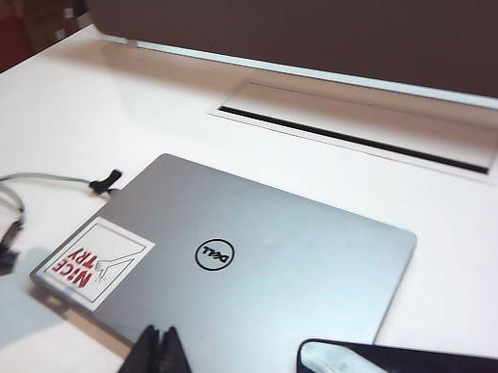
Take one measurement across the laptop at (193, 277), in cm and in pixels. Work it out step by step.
Physical span ≈ 32.1 cm
Edges: (69, 238), (375, 336)
Apparent span = sqrt((375 - 69)^2 + (336 - 238)^2) = 321 px
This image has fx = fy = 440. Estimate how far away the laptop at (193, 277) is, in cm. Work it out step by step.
Depth = focal length * physical span / apparent span = 440 * 32.1 / 321 = 44.0 cm
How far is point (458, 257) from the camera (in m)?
0.418
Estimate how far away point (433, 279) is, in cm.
40.4
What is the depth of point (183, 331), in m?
0.381
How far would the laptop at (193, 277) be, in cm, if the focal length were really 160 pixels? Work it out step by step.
Depth = focal length * physical span / apparent span = 160 * 32.1 / 321 = 16.0 cm
